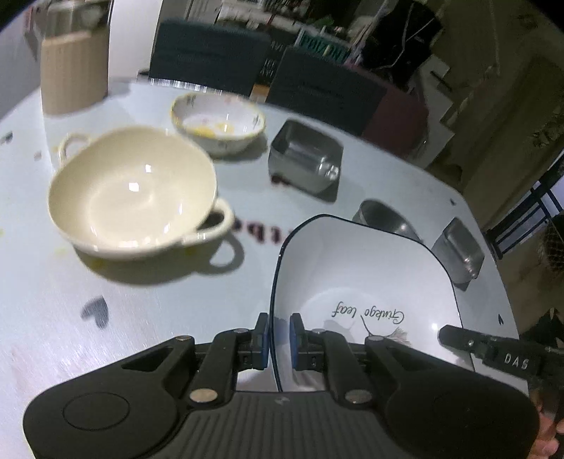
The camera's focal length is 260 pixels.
How much distance separates the camera from the spot at (477, 152)?

84.9 inches.

From where this photo was taken, how far away is the cream two-handled bowl at (132, 192)?

11.0 inches.

Taking depth into account, what's the distance between the floral bowl at (218, 123) and the cream two-handled bowl at (132, 192)?

8.0 inches.

